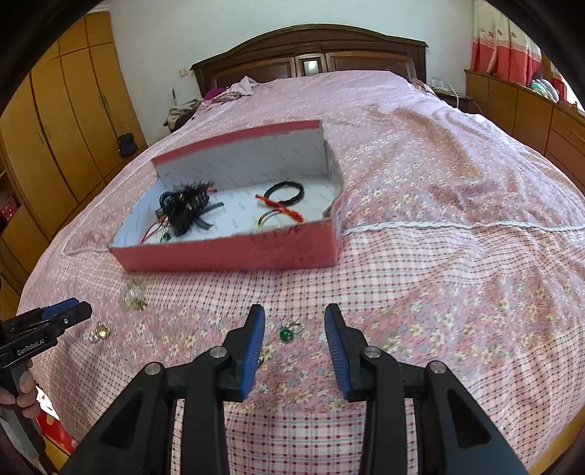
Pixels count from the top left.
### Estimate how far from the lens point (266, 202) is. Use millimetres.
258

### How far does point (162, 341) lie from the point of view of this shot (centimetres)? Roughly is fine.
16

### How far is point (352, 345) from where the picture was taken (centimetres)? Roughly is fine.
8

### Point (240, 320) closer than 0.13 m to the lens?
no

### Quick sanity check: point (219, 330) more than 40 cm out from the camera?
no

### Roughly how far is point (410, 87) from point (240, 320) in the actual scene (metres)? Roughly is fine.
1.64

